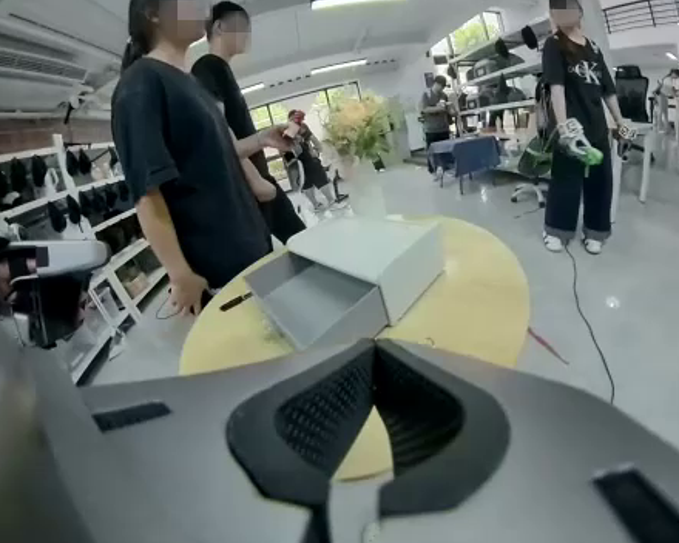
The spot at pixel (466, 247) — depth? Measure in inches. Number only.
14.6

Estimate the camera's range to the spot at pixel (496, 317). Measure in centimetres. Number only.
23.7

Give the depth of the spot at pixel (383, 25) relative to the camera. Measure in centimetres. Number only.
250.7

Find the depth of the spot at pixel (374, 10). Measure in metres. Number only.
2.047

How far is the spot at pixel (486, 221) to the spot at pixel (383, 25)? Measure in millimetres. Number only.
3789

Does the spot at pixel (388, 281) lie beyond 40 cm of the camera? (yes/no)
No.

